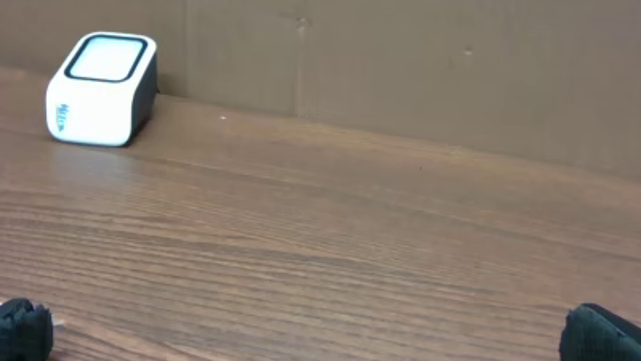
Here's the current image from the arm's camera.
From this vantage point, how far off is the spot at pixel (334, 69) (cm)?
62.4cm
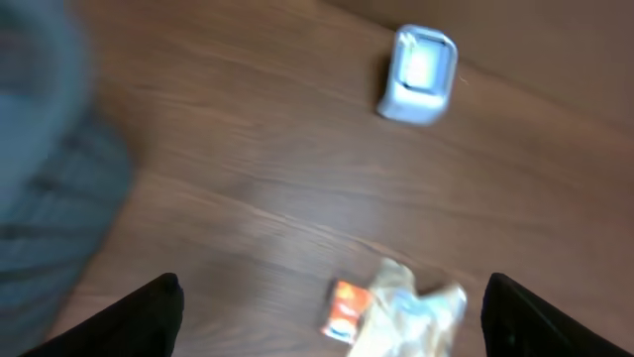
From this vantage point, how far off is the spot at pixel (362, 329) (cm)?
44.8cm
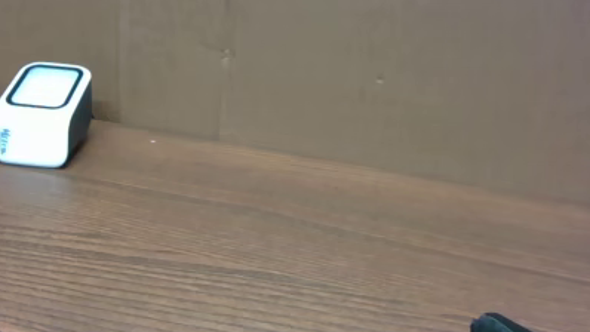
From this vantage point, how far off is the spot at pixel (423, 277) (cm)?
44.6cm
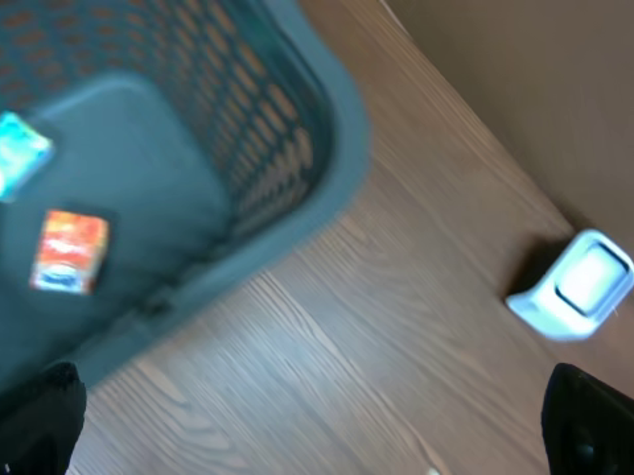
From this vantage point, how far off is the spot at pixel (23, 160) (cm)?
39.2cm
